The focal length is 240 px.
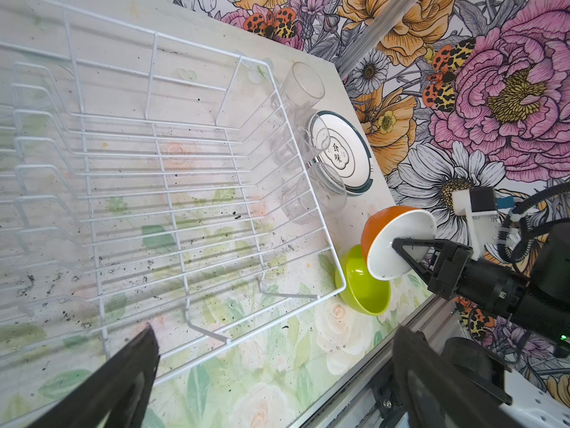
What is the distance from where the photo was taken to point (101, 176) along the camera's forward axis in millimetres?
289

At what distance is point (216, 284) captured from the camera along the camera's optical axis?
32.7cm

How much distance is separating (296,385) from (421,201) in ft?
1.923

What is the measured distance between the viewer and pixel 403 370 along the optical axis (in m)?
0.094

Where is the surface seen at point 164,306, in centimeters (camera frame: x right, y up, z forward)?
(-14.4, -10.3, 28.4)

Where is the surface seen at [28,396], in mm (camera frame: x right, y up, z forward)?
(-222, -147, 204)

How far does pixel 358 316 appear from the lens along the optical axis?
45.8 centimetres

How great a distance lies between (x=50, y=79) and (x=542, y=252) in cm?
60.3

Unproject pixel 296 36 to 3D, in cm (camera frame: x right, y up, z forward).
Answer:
(3.3, 46.6, 66.2)

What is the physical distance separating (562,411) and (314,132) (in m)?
0.533

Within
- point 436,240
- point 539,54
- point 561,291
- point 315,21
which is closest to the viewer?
point 561,291

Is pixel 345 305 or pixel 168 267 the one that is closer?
pixel 168 267

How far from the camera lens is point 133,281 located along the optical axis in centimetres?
27.4

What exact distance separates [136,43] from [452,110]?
718 millimetres

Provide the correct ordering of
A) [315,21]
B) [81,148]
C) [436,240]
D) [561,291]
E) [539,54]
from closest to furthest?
[561,291] < [81,148] < [436,240] < [539,54] < [315,21]

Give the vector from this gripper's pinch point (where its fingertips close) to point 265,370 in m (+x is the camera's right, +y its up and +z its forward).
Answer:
(-0.022, -0.148, 0.233)

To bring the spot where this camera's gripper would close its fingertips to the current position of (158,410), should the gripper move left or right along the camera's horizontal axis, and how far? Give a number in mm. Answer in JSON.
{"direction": "left", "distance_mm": 128}

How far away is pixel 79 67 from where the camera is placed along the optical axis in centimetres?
31.5

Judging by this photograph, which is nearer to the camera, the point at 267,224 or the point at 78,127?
the point at 78,127

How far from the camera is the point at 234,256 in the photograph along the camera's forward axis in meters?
0.357

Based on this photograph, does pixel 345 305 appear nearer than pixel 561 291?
No

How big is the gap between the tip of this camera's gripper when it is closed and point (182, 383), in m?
0.244

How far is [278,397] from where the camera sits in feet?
1.074

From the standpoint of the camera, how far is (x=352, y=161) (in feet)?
1.877

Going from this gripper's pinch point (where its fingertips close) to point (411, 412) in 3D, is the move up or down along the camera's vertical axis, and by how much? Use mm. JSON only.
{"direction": "down", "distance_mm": 18}

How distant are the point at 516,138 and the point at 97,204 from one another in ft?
2.616

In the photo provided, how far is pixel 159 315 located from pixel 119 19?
1.448 ft
